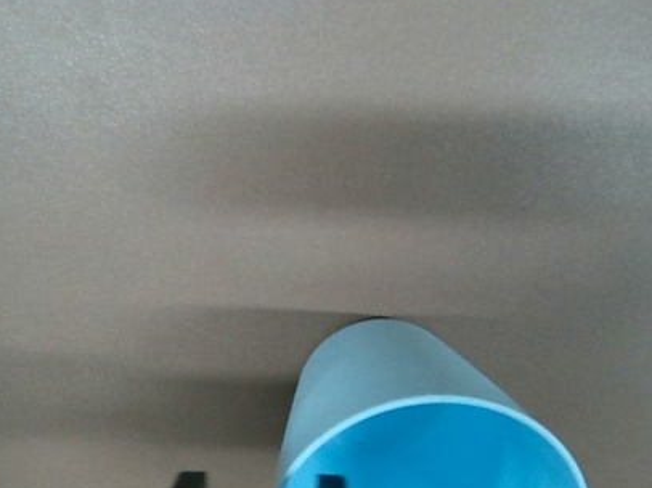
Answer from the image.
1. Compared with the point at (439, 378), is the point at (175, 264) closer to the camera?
No.
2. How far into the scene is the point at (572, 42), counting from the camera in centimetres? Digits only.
20.1
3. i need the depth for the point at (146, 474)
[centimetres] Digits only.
22.2
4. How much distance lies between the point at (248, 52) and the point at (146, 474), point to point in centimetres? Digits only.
15.3
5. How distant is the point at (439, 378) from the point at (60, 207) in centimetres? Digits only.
13.2
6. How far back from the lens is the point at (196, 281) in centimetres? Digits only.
20.9
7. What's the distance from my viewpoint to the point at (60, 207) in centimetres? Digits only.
20.0
